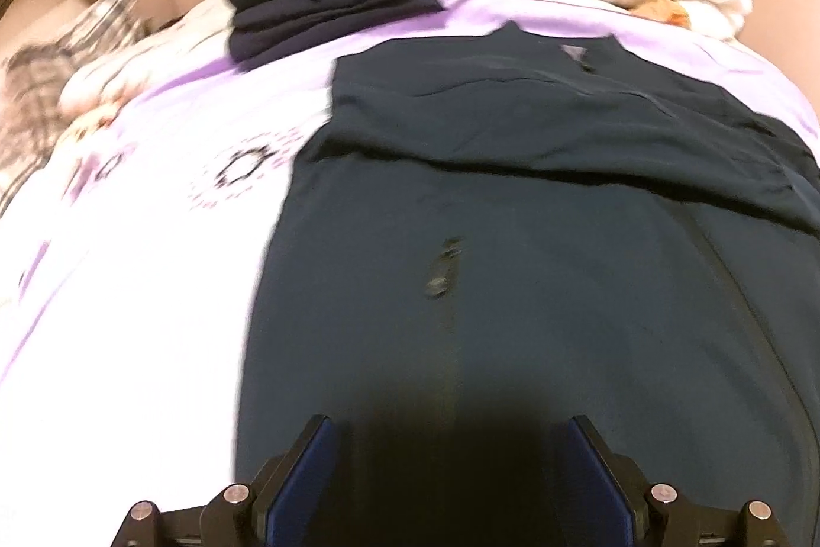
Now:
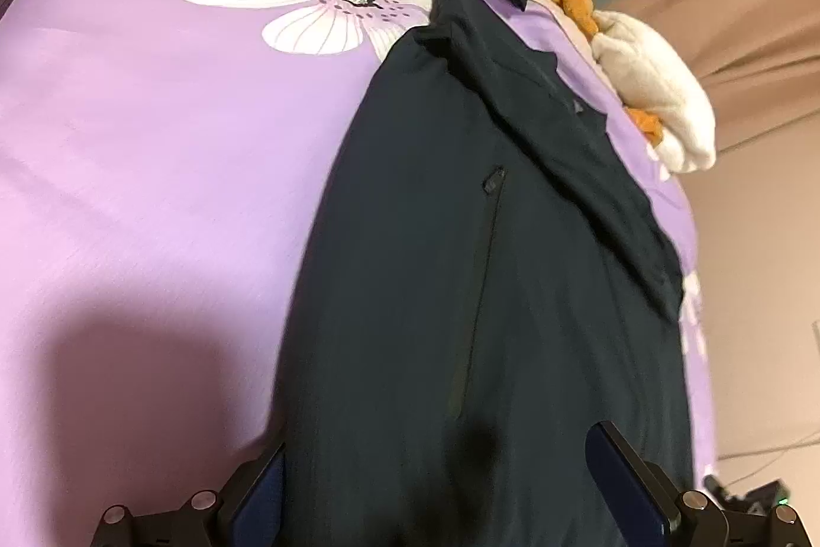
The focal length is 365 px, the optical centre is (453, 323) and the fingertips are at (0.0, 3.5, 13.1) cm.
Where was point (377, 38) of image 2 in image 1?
[272, 195]
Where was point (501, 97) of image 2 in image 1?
[434, 137]
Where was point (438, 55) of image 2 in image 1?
[342, 155]
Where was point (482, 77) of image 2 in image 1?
[391, 139]
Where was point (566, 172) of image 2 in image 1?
[567, 157]
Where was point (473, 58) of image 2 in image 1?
[370, 129]
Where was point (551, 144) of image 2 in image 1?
[527, 139]
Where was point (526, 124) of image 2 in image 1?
[479, 144]
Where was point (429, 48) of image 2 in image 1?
[328, 155]
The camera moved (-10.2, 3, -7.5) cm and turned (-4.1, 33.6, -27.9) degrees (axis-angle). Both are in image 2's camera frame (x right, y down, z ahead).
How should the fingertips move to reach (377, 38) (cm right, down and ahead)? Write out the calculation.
In image 1: (272, 195)
Lens distortion: significant, but it mostly cancels in the depth
Without the rotation = (272, 195) rotated by (4.1, -33.6, 27.9) degrees = (11, -124)
Shift in x = 11 - 377 = -366 px
Pixels from centre = 11 - 453 = -442 px
Depth = (focal length × move right - pixels from centre × move ahead) / shift = (365 × (-10.2) - (-442) × (-7.5)) / (-366) = (-3723 - 3315) / (-366) = -7038 / (-366) = 19.2 cm
Right of the camera ≈ -5.3 cm
Down from the camera ≈ -19.7 cm
From the fingertips = (right, down, depth) - fingertips = (-5.3, -19.7, 19.2) - (0.0, 3.5, 13.1) = (-5.3, -23.2, 6.1) cm
Between the fingers? no
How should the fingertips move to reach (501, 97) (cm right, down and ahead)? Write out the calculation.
In image 1: (434, 137)
Lens distortion: significant, but it mostly cancels in the depth
Without the rotation = (434, 137) rotated by (4.1, -33.6, 27.9) degrees = (315, 31)
Shift in x = 315 - 501 = -186 px
Pixels from centre = 315 - 453 = -138 px
Depth = (focal length × move right - pixels from centre × move ahead) / shift = (365 × (-10.2) - (-138) × (-7.5)) / (-186) = (-3723 - 1035) / (-186) = -4758 / (-186) = 25.6 cm
Right of the camera ≈ 4.0 cm
Down from the camera ≈ -18.5 cm
From the fingertips = (right, down, depth) - fingertips = (4.0, -18.5, 25.6) - (0.0, 3.5, 13.1) = (4.0, -22.0, 12.5) cm
Between the fingers? no
